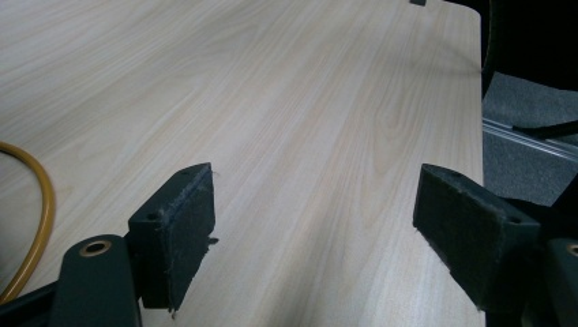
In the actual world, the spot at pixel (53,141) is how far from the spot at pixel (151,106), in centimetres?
6.7 cm
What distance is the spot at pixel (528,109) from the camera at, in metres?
1.463 m
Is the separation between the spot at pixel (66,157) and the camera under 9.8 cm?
No
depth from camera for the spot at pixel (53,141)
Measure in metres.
0.197 m
